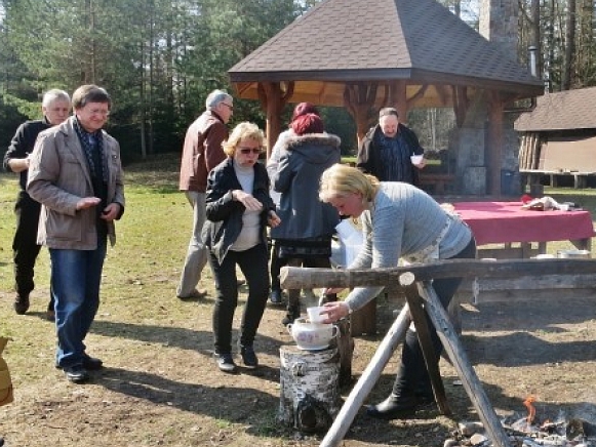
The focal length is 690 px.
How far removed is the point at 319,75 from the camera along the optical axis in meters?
11.9

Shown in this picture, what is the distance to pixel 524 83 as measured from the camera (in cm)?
1323

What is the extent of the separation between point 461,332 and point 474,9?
94.0ft

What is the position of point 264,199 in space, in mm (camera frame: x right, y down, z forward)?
(-236, -167, 4851)

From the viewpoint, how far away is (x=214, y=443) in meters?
3.84

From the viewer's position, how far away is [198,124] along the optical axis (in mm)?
6430

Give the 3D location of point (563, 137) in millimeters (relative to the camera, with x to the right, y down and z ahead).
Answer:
(9830, -3163, 25809)

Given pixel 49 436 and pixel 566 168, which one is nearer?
pixel 49 436

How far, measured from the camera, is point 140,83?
29.8m

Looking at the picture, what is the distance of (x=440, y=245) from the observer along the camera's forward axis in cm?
388

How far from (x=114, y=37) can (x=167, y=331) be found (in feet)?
74.1

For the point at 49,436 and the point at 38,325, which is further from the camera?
the point at 38,325

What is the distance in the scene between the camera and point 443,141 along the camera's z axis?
37.6 meters

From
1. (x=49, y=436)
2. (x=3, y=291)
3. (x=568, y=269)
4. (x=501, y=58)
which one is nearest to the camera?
(x=568, y=269)

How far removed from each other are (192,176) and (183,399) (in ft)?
8.43

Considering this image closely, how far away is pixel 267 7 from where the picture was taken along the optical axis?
26.5 m

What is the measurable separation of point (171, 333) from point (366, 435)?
2.53m

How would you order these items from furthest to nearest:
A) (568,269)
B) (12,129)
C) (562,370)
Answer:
(12,129)
(562,370)
(568,269)

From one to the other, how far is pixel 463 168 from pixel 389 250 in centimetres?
1242

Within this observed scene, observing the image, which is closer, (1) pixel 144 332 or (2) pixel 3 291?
(1) pixel 144 332

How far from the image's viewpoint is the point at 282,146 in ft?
19.5

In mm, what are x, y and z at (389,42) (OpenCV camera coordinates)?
(1586, -3142, 12170)

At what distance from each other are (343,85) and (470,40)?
2.77 meters
